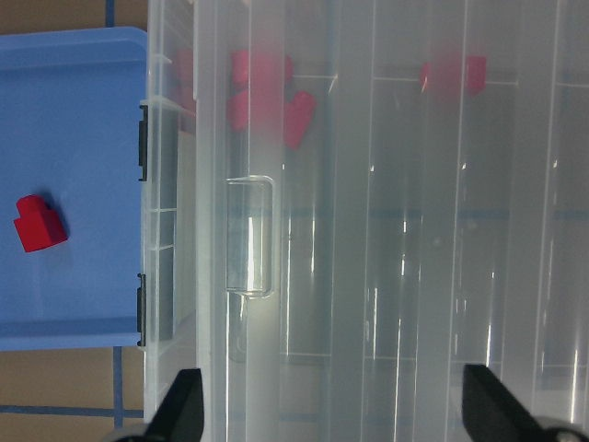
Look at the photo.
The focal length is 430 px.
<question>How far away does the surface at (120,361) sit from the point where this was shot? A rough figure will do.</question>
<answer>50 cm.</answer>
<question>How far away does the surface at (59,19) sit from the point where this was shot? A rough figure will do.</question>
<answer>47 cm.</answer>
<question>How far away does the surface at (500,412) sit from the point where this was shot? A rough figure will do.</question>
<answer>12 cm.</answer>
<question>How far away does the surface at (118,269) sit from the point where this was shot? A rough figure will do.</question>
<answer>49 cm.</answer>
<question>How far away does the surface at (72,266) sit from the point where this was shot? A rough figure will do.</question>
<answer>49 cm.</answer>
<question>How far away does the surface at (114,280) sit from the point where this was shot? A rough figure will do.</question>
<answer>49 cm.</answer>
